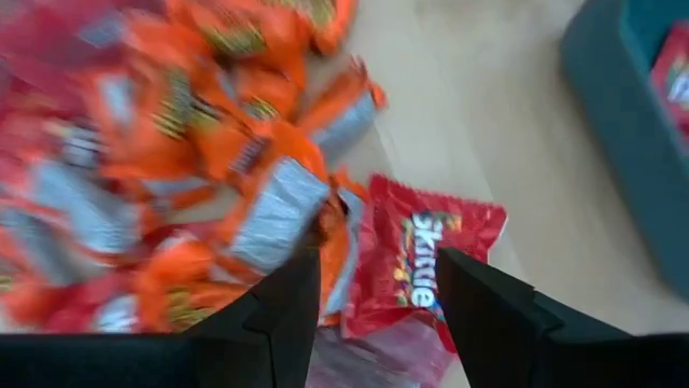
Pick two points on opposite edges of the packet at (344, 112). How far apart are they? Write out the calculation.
Real span: about 2.9 cm
Endpoints: (324, 93), (364, 131)
Span in pixels = sqrt((364 - 324)^2 + (131 - 93)^2) = 55 px
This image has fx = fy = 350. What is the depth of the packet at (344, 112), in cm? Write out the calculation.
Depth = focal length * real span / span in pixels = 350 * 2.9 / 55 = 18.5 cm
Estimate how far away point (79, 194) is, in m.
0.16
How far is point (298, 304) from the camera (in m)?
0.08
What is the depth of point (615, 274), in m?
0.19
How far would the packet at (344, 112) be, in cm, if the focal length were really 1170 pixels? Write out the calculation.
Depth = focal length * real span / span in pixels = 1170 * 2.9 / 55 = 61.7 cm
